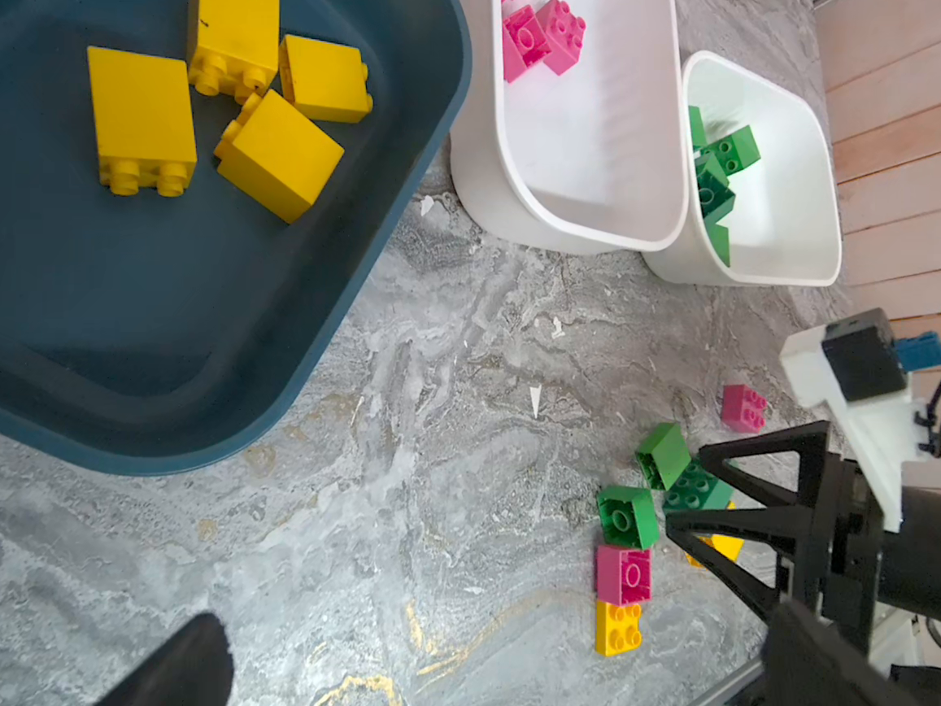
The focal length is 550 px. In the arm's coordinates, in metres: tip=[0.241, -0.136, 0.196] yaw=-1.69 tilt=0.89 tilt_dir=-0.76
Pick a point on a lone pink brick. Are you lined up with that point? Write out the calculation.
Lone pink brick: pixel (742, 405)
Going straight down, the gripper lands at: (236, 525)
Gap right in the picture ≈ 0.396 m
Gap up in the picture ≈ 0.060 m
Picture right, in the arm's axes = (cos(yaw), sin(yaw)) = (cos(-1.69), sin(-1.69)) = (-0.119, -0.993)
Picture up, in the arm's axes = (-sin(yaw), cos(yaw)) = (0.993, -0.119)
Move = gap right · picture right + gap up · picture up = 0.396 · (-0.119, -0.993) + 0.060 · (0.993, -0.119) = (0.012, -0.400) m
New position = tip + move = (0.241, -0.136) + (0.012, -0.400) = (0.253, -0.536) m
Length of the move = √(0.012² + (-0.400)²) = 0.400 m
Lined up (within 0.02 m)? 0.400 ≥ 0.02, so no
